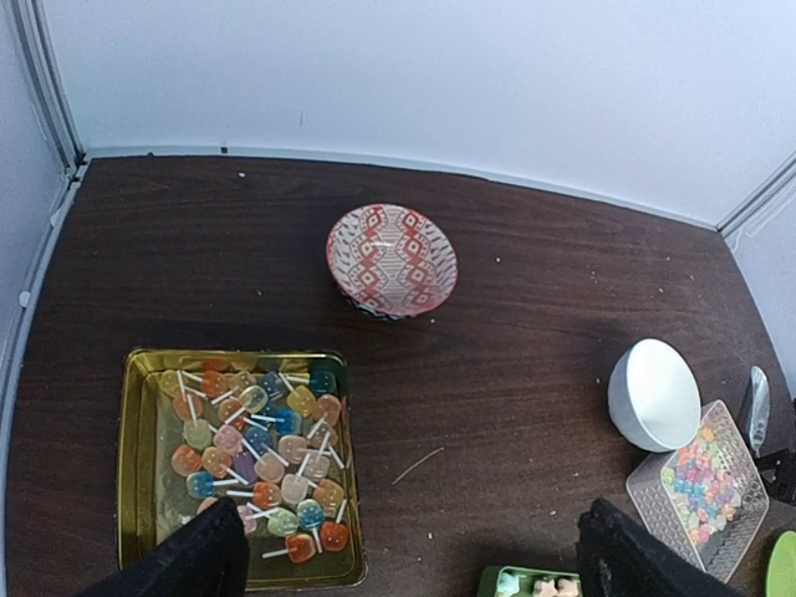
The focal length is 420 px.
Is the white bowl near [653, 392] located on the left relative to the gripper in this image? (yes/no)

no

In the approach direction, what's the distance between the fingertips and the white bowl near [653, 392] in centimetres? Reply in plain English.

Measured along the approach axis, the fingertips are short of the white bowl near [653, 392] by 27.8 cm.

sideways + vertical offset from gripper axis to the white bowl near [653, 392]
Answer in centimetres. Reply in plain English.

To center the white bowl near [653, 392] on the tool axis, the gripper moves 27.2 cm right and 16.8 cm down.

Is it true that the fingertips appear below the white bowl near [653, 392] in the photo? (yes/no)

Yes.

